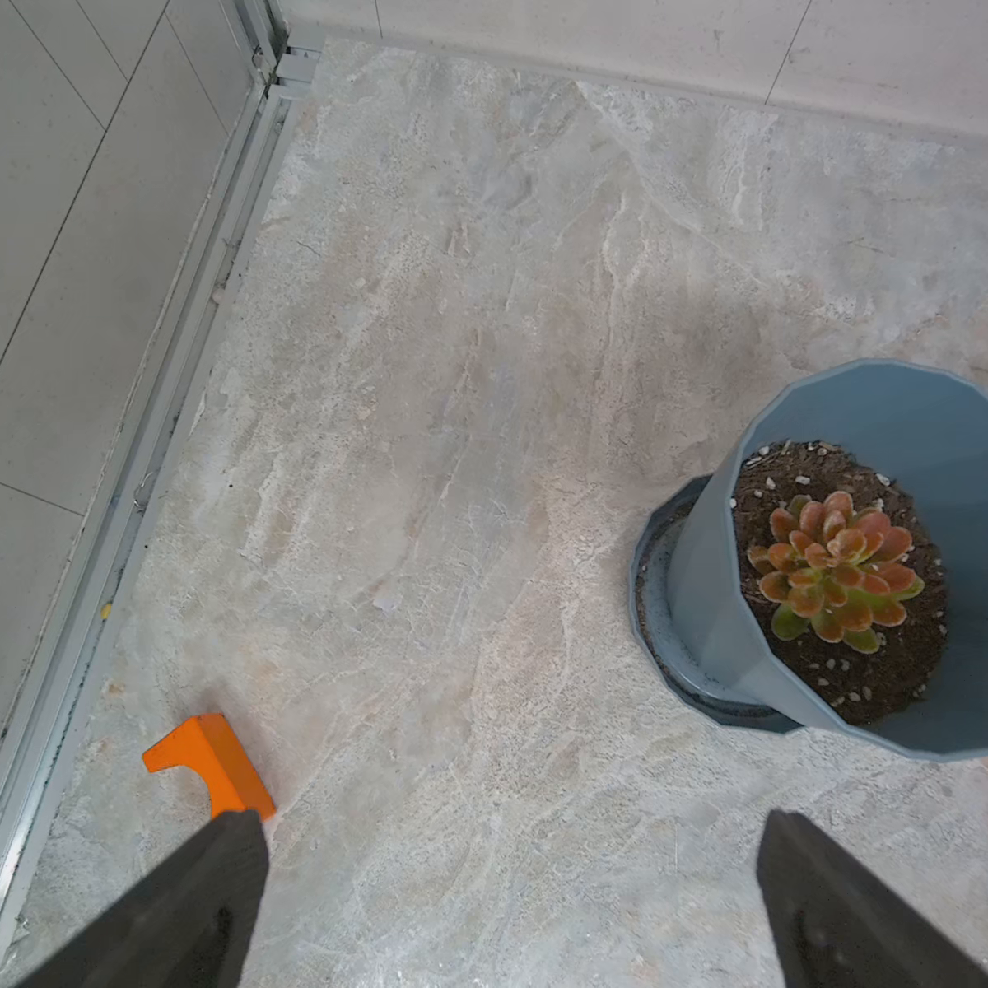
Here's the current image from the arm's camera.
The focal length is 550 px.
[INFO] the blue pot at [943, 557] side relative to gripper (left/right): Right.
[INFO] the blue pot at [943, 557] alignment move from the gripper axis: 203 millimeters right, 44 millimeters down.
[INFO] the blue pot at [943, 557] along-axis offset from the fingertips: 160 millimeters.
